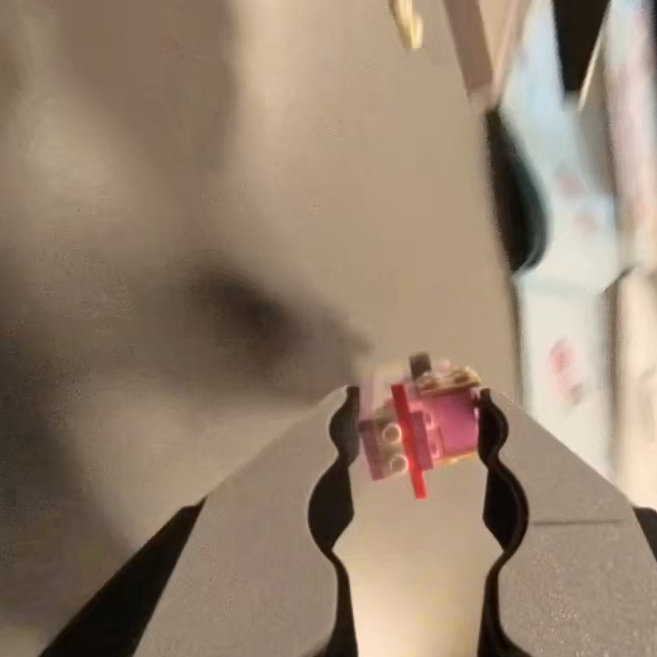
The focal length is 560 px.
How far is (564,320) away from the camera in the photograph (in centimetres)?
32.5

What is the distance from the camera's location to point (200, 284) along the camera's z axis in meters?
0.158

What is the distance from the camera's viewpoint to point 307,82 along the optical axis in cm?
20.6

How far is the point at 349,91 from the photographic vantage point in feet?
0.725

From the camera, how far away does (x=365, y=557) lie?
17.7 cm

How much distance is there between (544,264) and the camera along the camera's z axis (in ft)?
0.933

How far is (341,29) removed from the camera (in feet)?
0.738

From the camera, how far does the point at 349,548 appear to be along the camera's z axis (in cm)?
17.3

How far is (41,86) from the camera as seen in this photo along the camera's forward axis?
0.144m
